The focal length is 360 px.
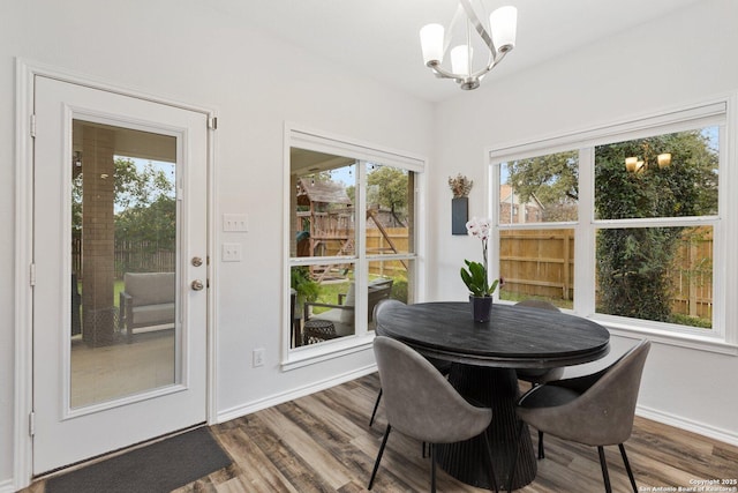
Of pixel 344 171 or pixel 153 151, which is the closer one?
pixel 153 151

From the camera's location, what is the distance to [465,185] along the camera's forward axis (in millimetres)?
3477

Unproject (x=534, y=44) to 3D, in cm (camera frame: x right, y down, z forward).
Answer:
(122, -149, 265)

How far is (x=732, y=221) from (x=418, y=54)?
91.7 inches

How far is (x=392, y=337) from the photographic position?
178 centimetres

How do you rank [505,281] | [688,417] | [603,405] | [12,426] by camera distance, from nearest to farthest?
[603,405] < [12,426] < [688,417] < [505,281]

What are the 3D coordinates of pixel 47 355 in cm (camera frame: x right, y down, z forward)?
(-163, 55, 182)

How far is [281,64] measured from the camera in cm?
262

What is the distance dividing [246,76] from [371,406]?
2.47 meters

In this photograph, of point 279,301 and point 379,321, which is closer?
point 379,321

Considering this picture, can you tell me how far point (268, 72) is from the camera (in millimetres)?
2549

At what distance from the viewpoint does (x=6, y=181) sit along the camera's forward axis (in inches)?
67.1

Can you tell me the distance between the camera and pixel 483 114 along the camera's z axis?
131 inches

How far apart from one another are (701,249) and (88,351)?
3758mm

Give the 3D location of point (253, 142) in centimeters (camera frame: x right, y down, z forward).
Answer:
(-80, -72, 248)

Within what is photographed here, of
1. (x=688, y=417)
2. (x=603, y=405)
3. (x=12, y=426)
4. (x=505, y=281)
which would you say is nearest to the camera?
(x=603, y=405)

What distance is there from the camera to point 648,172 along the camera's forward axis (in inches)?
100

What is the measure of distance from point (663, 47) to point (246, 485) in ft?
11.7

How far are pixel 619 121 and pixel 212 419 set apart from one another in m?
3.42

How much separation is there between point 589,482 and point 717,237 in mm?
1710

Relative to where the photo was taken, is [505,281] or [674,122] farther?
[505,281]

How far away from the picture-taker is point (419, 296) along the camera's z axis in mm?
3764

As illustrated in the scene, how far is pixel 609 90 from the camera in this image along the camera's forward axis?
2.58m
